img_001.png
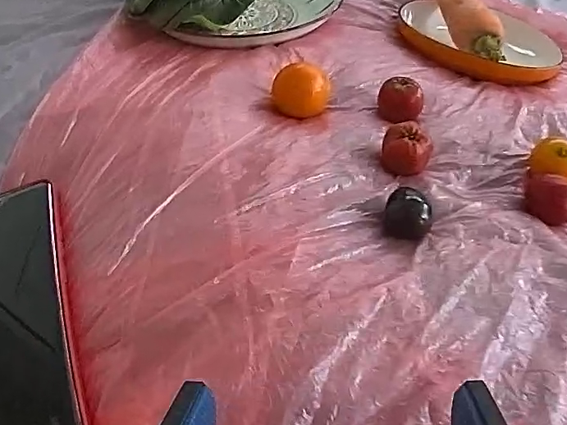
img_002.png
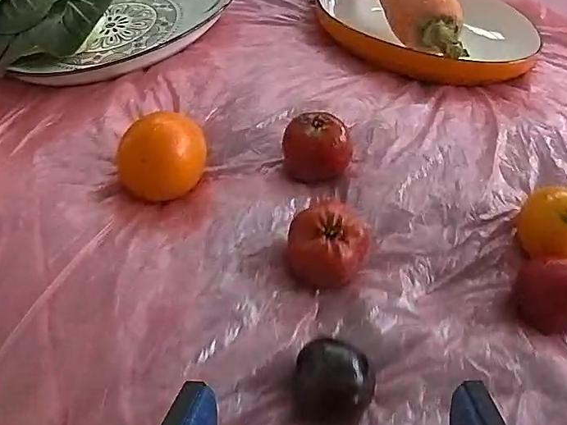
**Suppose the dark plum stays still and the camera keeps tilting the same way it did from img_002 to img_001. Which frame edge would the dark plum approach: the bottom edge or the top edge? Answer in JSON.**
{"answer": "the top edge"}

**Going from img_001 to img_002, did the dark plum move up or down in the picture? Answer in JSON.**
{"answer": "down"}

